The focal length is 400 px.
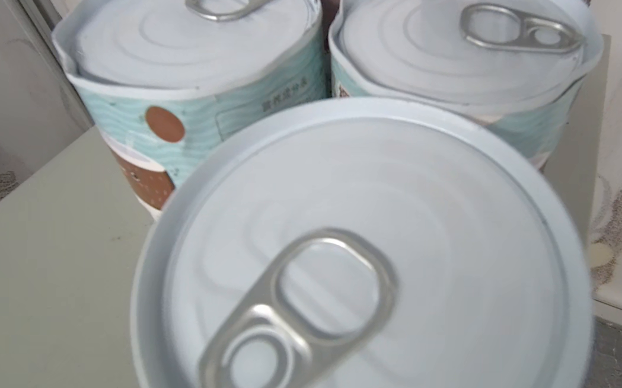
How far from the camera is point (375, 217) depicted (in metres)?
0.07

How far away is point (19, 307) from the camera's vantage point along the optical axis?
0.14m

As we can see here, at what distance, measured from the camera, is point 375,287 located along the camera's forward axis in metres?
0.07

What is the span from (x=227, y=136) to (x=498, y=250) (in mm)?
76

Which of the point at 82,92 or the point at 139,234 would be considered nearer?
the point at 82,92

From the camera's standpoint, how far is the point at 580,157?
15.4cm

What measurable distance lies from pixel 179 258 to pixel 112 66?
63 millimetres

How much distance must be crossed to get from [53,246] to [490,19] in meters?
0.16

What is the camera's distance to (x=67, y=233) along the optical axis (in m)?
0.16

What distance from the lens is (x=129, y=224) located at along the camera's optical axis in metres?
0.16

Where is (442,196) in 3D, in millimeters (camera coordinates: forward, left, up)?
(75, -26, -1)

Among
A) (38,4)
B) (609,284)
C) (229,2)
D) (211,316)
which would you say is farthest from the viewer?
(38,4)

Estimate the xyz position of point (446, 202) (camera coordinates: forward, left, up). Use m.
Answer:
(0.074, -0.026, -0.002)

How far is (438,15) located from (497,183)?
0.06 m

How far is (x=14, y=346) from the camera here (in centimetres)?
13.5

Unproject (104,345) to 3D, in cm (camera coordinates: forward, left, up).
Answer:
(13.1, 6.1, -4.3)

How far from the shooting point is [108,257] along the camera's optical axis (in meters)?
0.15

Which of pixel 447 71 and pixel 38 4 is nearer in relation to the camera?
pixel 447 71

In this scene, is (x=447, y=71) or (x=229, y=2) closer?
(x=447, y=71)

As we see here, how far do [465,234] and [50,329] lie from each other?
0.13 meters

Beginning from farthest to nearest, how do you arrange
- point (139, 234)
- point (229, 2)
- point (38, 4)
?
point (38, 4), point (139, 234), point (229, 2)

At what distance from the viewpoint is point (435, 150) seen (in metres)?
0.08

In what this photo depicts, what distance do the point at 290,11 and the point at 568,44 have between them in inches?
3.11
